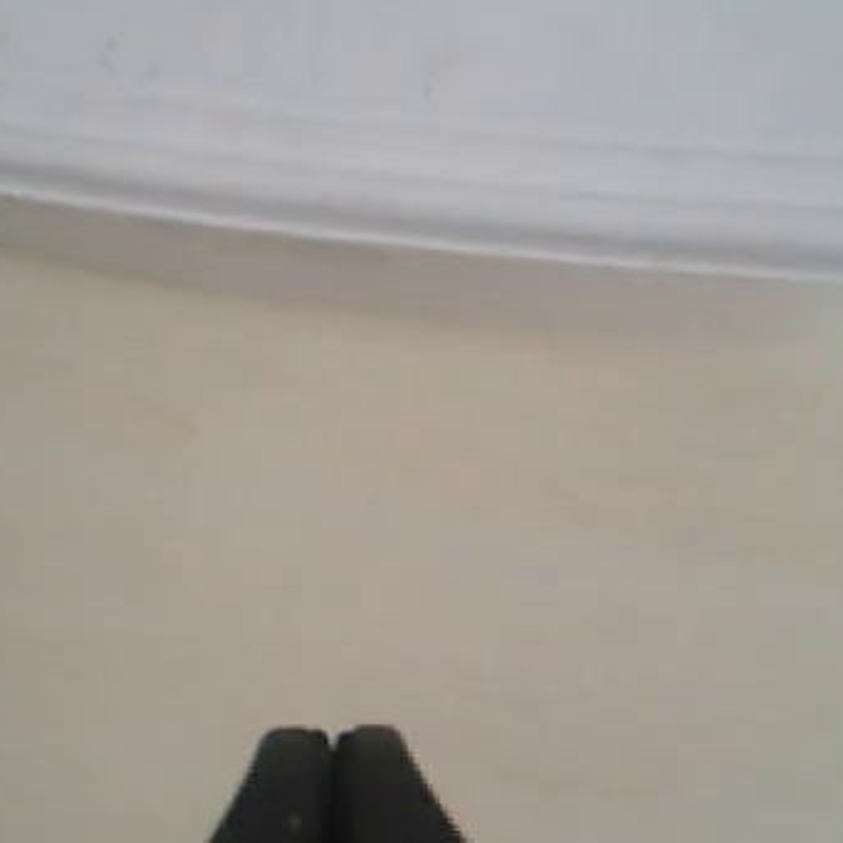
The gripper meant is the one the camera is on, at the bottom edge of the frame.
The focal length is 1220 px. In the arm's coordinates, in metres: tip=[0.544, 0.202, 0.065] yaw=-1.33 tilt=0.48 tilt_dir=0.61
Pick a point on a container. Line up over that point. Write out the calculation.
Container: pixel (396, 55)
Spot straight below the gripper: (410, 730)
Offset right in the image ≈ 0.002 m
Offset up in the image ≈ 0.089 m
Image right, in the arm's axes = (cos(yaw), sin(yaw)) = (cos(-1.33), sin(-1.33)) = (0.238, -0.971)
Image up, in the arm's axes = (-sin(yaw), cos(yaw)) = (0.971, 0.238)
Move = offset right · image right + offset up · image up = 0.002 · (0.238, -0.971) + 0.089 · (0.971, 0.238) = (0.087, 0.019) m
Target = tip + move = (0.544, 0.202) + (0.087, 0.019) = (0.631, 0.221) m
Distance to move = √(0.087² + 0.019²) = 0.089 m
Lined up already (within 0.02 m)? 0.089 ≥ 0.02, so no
